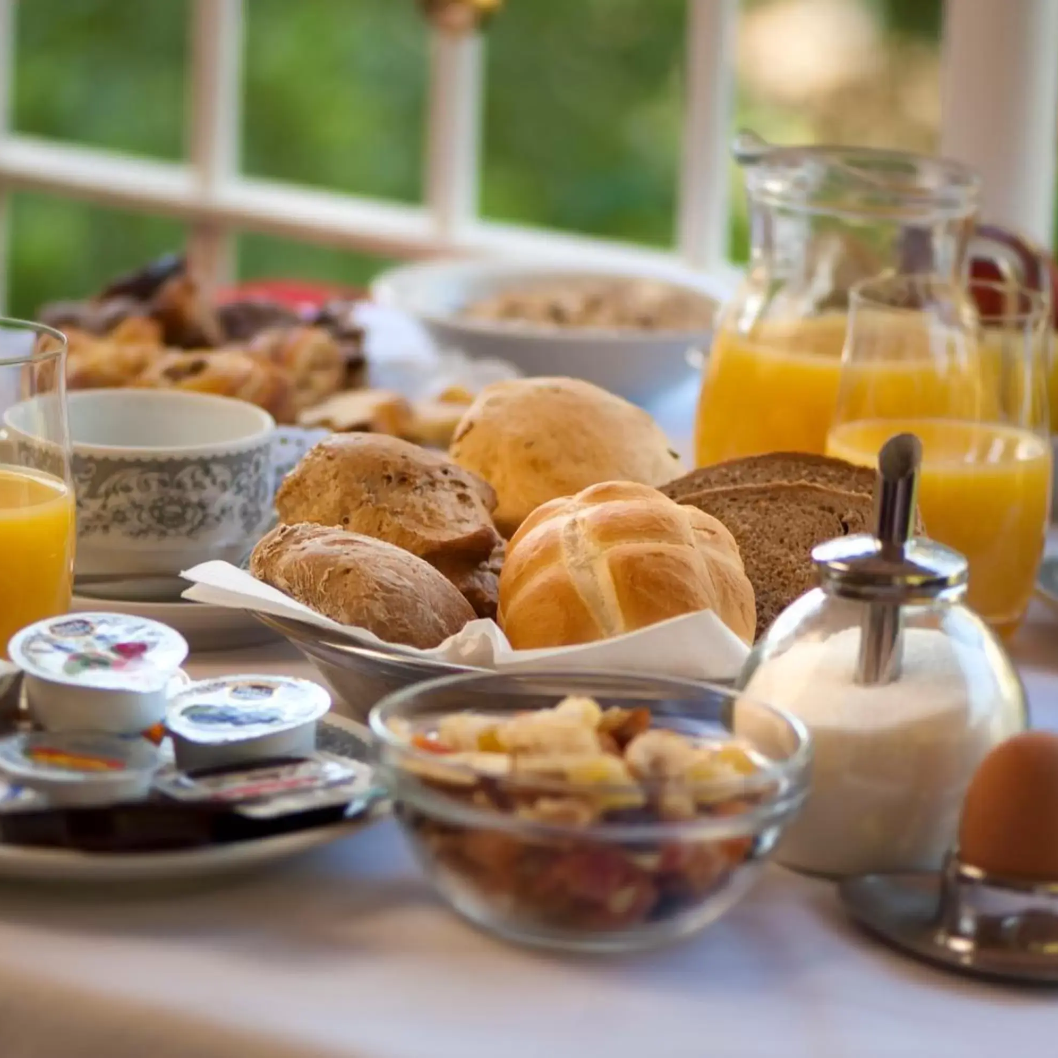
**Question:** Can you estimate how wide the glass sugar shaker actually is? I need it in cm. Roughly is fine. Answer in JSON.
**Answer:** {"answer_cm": 9}

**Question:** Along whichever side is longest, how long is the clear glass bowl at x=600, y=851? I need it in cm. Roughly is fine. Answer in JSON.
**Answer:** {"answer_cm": 11}

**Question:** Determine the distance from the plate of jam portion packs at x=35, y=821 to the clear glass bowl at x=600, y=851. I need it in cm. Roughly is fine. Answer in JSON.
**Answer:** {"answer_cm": 17}

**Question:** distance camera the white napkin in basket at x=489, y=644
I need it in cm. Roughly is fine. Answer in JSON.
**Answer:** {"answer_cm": 98}

